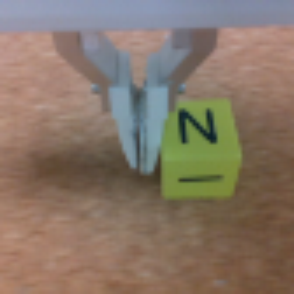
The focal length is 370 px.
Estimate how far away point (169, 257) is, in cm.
16.5
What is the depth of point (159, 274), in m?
0.161
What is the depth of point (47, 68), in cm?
23.9
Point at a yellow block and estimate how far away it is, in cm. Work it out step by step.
Position in the image: (201, 152)
Opposite edges: (201, 103), (201, 197)
Apparent size = 197 − 103 = 94 px
Real size ≈ 4.6 cm
Distance = focal length × real size ÷ apparent size = 370 × 4.6 ÷ 94 = 18.1 cm
